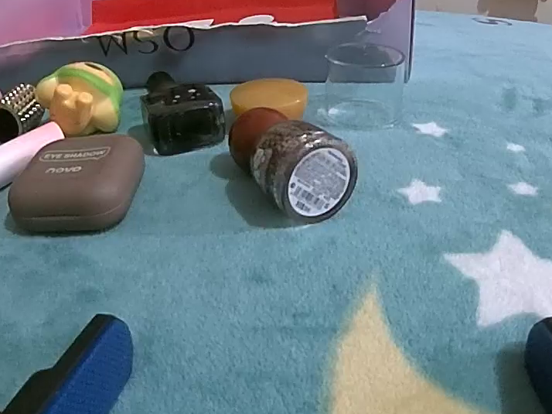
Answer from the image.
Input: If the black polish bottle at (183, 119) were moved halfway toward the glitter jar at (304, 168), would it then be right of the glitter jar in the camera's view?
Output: no
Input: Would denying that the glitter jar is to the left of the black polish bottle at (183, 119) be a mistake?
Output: no
